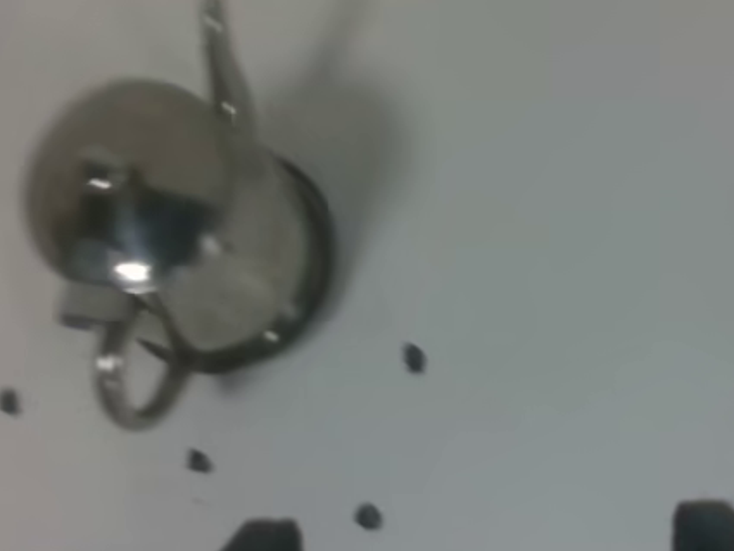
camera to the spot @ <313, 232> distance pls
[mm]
407
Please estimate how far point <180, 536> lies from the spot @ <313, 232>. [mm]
128
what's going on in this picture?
a shiny silver metal pot-like object with a domed top, a spout and a loop handle sits on a pale surface with a few dark bits scattered near it, and dark gripper tips show at the bottom edge.
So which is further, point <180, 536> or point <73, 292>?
point <180, 536>
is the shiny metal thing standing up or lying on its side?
it's standing upright on the surface.
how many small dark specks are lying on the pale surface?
four specks
